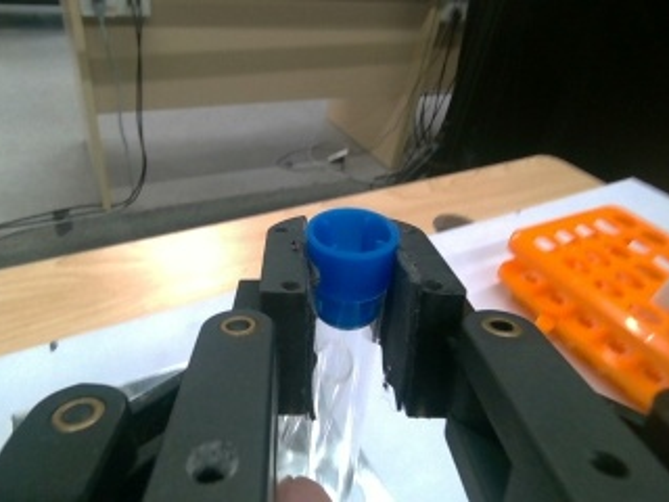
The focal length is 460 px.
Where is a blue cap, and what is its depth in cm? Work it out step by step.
Pixel: (352, 235)
Opposite edges: (353, 210), (353, 327)
Size in pixels = 327 - 210 = 117 px
Physical size: about 2.8 cm
Distance = focal length * physical size / size in pixels = 460 * 2.8 / 117 = 11.0 cm
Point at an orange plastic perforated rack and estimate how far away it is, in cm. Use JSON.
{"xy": [588, 268], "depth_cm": 28.5}
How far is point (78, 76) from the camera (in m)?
1.282
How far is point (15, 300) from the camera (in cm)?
30.4
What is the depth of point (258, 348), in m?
0.066
